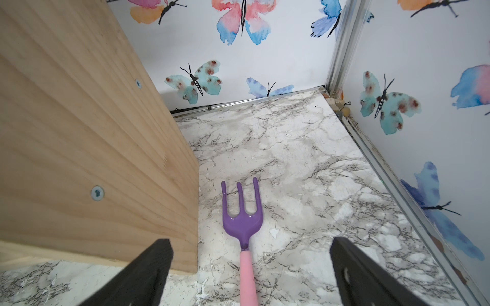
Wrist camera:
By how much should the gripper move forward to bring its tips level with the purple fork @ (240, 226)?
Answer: around 14.3 cm
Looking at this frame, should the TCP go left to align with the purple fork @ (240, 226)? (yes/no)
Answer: yes
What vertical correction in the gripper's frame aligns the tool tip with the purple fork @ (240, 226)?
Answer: down by 14.5 cm
